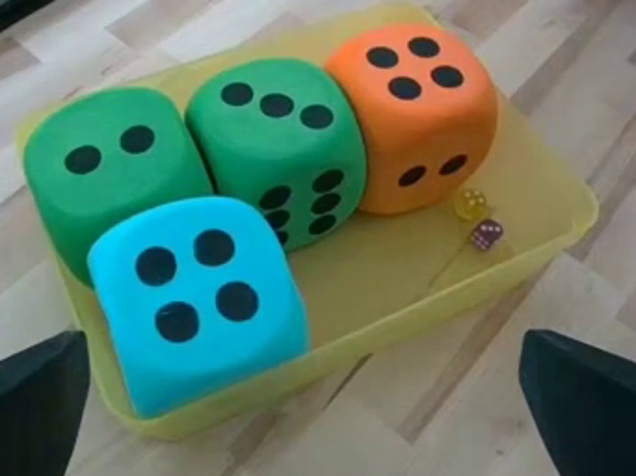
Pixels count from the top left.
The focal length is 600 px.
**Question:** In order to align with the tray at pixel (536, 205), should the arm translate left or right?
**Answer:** Right.

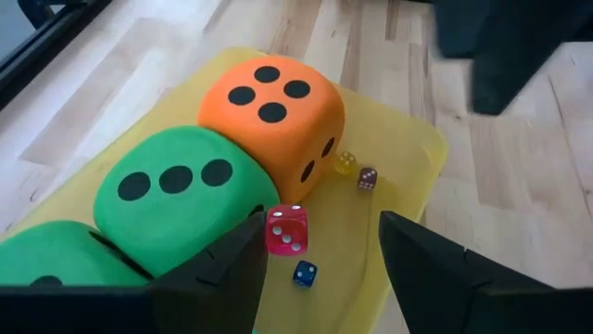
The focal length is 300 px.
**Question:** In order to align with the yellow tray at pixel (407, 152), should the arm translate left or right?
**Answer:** Right.

